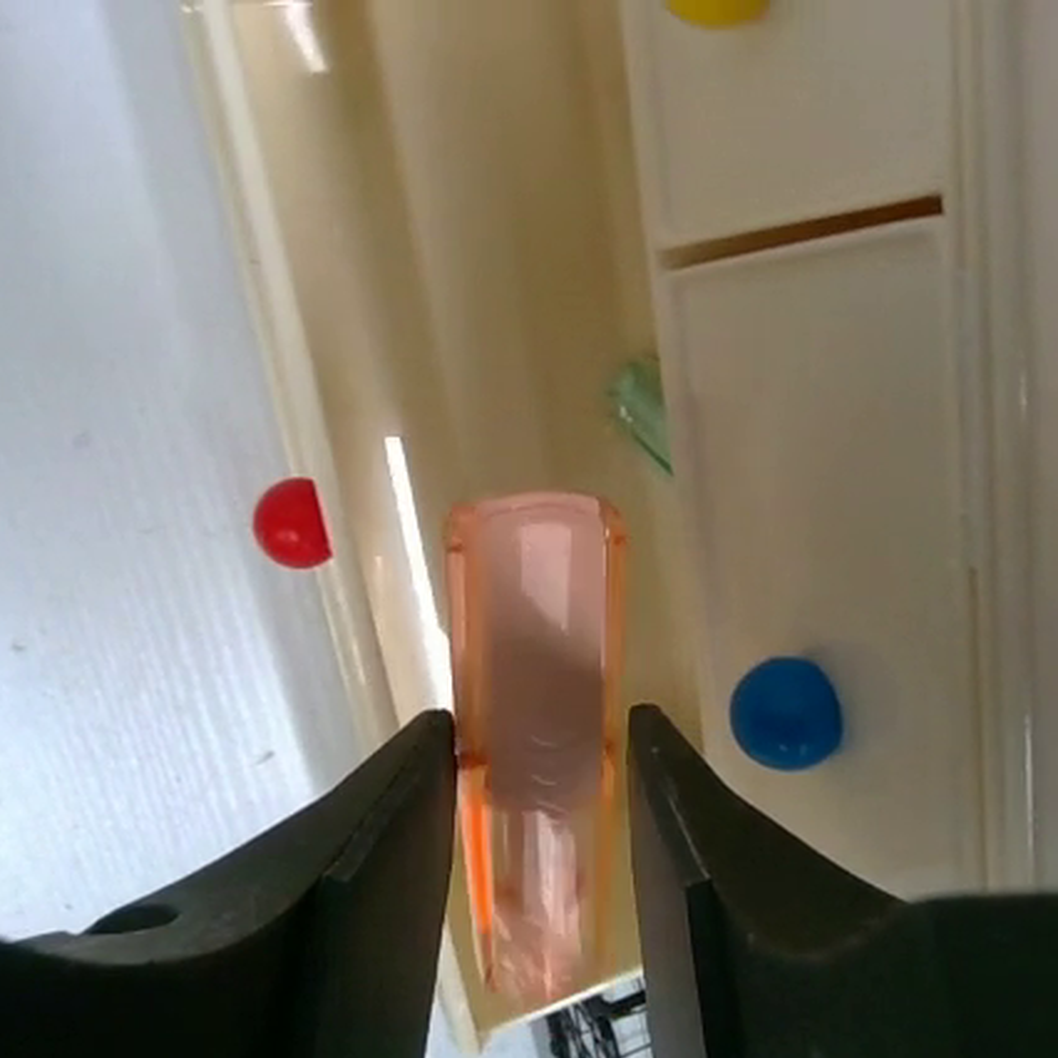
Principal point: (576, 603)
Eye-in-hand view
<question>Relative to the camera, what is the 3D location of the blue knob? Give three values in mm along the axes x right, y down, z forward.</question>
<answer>[33, 16, 158]</answer>
